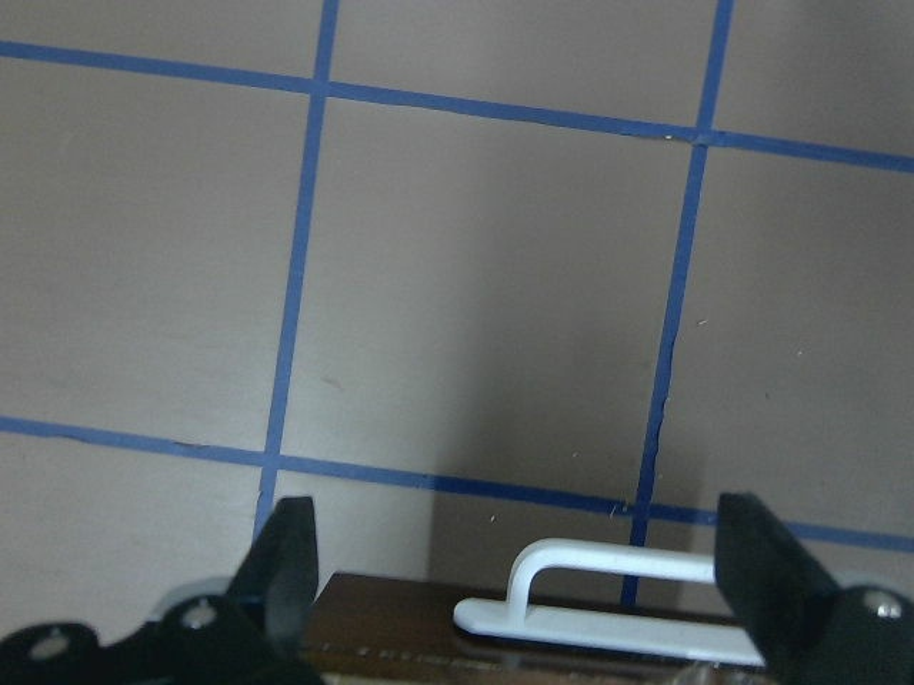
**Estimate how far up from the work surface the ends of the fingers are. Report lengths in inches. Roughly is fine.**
10 inches

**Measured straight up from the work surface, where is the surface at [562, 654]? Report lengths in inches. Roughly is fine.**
7 inches

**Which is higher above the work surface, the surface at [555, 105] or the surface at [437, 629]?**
the surface at [437, 629]

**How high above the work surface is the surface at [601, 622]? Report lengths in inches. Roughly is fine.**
6 inches

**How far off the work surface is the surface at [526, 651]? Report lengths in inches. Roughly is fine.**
7 inches

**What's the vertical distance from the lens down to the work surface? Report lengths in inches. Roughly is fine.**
17 inches

